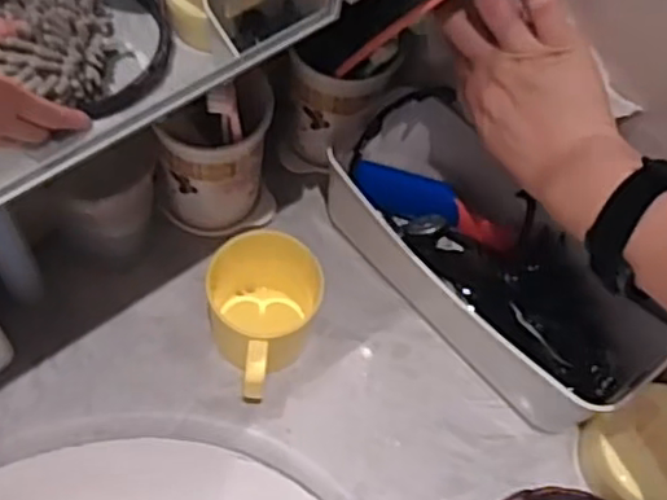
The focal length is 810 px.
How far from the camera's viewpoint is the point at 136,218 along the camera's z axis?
1.767 feet

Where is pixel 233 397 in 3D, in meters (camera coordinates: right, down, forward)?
(-0.072, 0.105, 0.570)

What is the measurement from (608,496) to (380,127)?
0.308 m

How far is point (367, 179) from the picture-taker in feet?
2.028

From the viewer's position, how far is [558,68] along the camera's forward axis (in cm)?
45.6

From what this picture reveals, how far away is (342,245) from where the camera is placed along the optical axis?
0.638 metres

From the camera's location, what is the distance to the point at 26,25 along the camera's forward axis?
61.5cm

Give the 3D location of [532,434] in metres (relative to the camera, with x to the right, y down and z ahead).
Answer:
(0.140, 0.132, 0.581)

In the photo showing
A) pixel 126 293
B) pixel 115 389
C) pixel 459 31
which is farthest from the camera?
pixel 126 293

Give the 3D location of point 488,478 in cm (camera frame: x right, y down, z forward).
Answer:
(10.6, 15.8, 55.8)

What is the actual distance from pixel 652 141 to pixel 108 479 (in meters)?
0.467

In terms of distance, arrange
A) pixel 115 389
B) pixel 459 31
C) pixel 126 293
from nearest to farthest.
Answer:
1. pixel 459 31
2. pixel 115 389
3. pixel 126 293

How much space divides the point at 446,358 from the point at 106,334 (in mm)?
250

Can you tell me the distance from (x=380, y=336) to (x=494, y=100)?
20.2 cm

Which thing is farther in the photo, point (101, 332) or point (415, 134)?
point (415, 134)

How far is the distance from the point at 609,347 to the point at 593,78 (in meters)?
0.199

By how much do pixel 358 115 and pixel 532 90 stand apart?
157mm

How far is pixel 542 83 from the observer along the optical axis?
46.1 centimetres

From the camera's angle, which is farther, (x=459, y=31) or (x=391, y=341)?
(x=391, y=341)

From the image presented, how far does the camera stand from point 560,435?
1.907ft

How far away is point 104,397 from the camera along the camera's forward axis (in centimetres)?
55.7

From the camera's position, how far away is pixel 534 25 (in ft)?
1.506

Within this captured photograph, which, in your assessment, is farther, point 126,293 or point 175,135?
point 126,293
